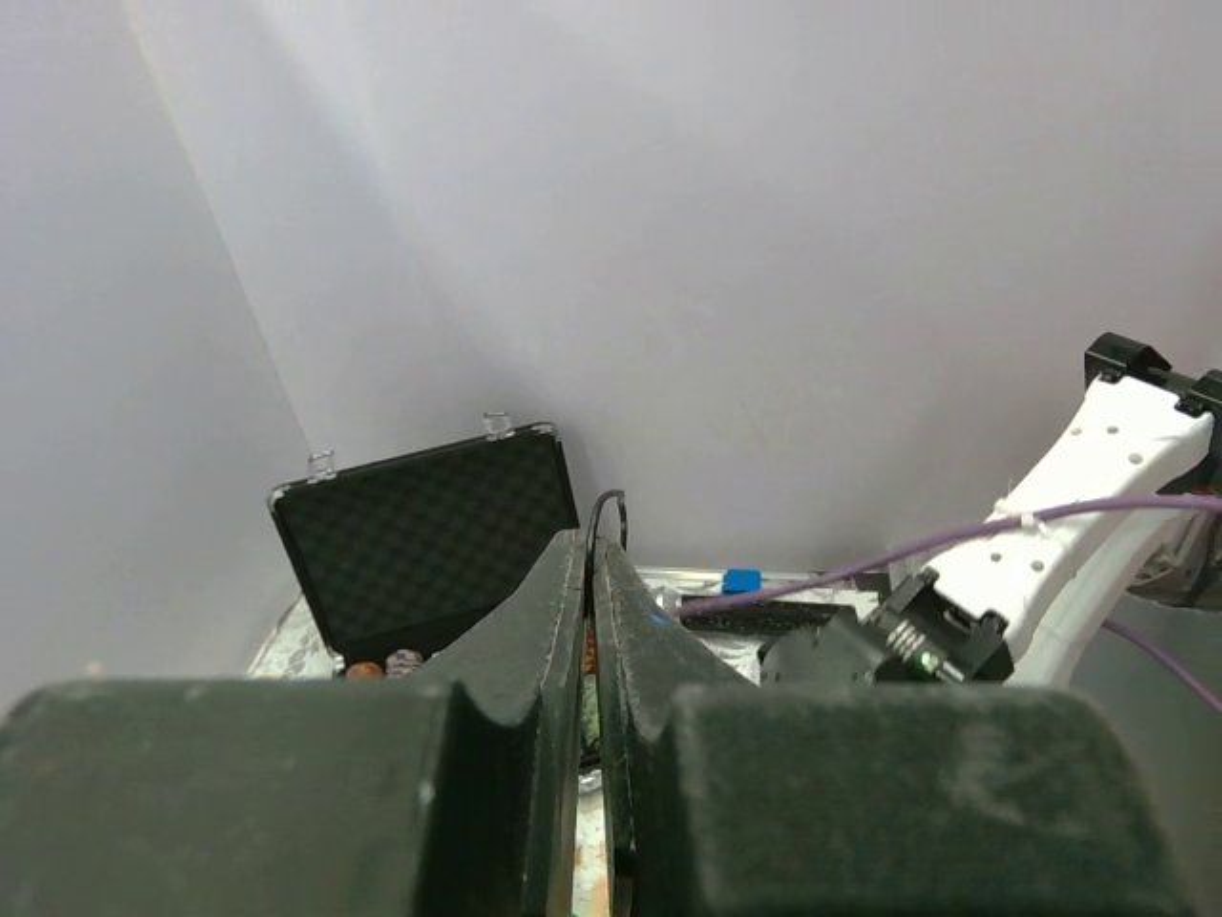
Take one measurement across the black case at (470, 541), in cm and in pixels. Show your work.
True size ≈ 29.8 cm
Edges: (299, 579), (577, 519)
Apparent size = √((577 − 299)² + (579 − 519)²) = 284 px
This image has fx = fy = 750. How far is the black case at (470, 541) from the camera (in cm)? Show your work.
Depth = focal length × true size / apparent size = 750 × 29.8 / 284 = 78.7 cm
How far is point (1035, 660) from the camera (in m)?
0.53
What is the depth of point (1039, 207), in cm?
61.8
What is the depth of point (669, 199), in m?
0.68
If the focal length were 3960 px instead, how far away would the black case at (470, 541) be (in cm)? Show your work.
Depth = focal length × true size / apparent size = 3960 × 29.8 / 284 = 415.5 cm
